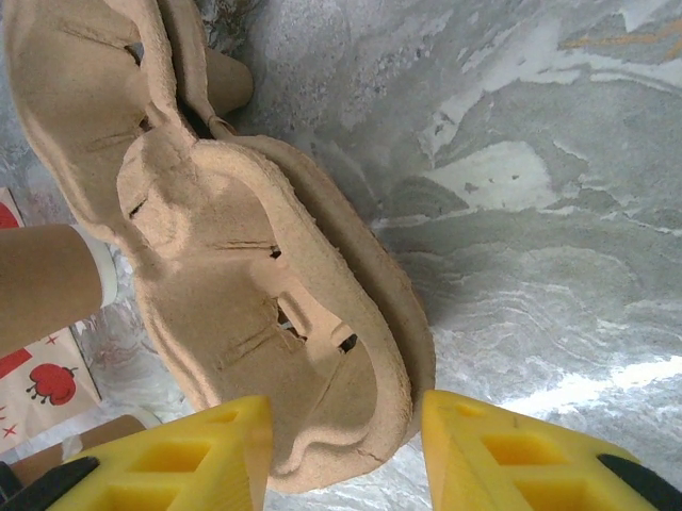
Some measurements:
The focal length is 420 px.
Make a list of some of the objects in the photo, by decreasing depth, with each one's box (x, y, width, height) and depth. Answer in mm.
- paper with red apple: [0, 188, 100, 264], 344 mm
- brown paper cup: [0, 225, 116, 132], 248 mm
- brown cardboard cup carrier: [4, 0, 431, 492], 161 mm

